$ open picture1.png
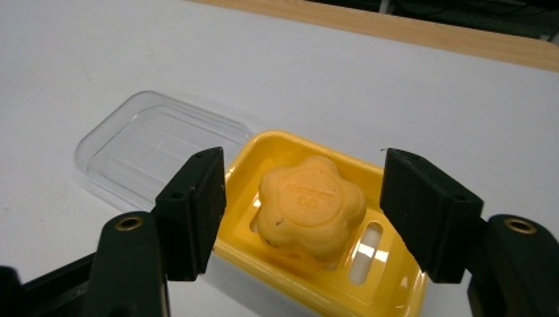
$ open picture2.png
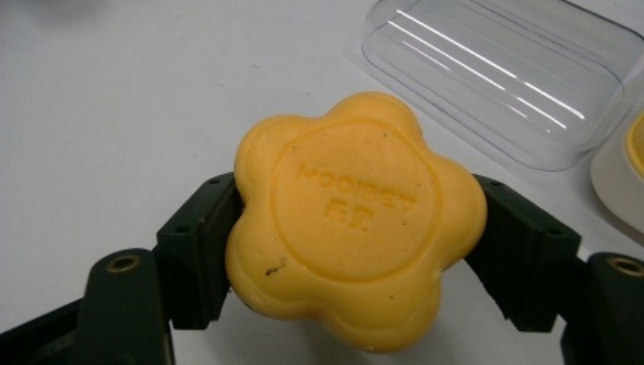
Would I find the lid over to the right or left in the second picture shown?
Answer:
right
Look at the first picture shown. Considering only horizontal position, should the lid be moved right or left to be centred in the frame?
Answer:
right
